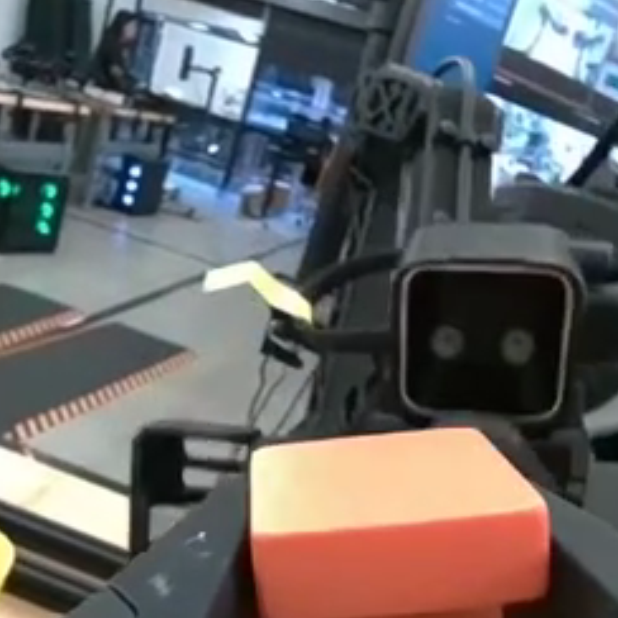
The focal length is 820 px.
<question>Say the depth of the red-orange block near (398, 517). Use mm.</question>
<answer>82</answer>
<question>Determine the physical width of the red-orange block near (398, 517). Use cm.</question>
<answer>2.9</answer>
